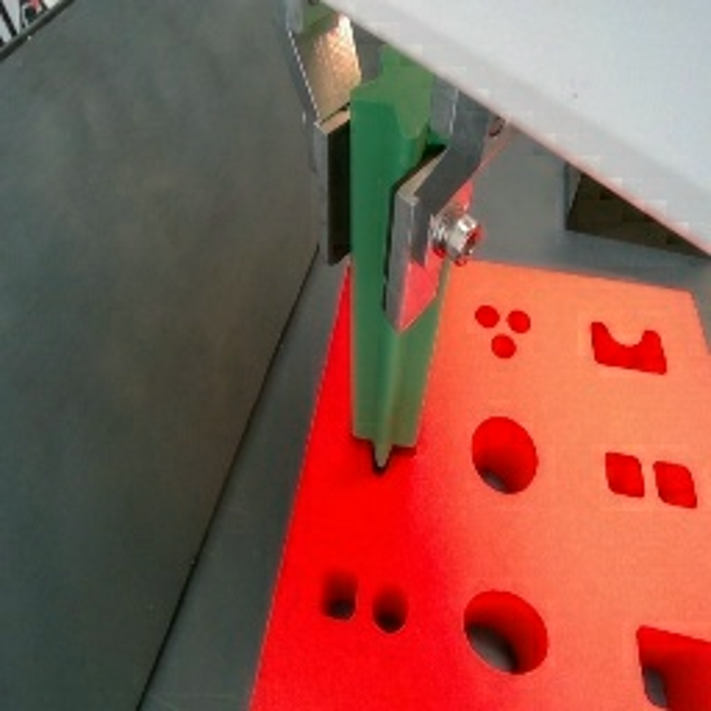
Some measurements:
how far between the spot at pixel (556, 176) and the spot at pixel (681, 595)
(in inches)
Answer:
12.5 inches
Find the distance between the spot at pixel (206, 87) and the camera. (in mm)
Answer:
331 millimeters
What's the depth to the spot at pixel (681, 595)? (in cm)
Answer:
20.1 centimeters
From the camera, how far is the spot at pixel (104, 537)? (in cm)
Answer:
23.3 centimeters
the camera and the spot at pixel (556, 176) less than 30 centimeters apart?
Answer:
no
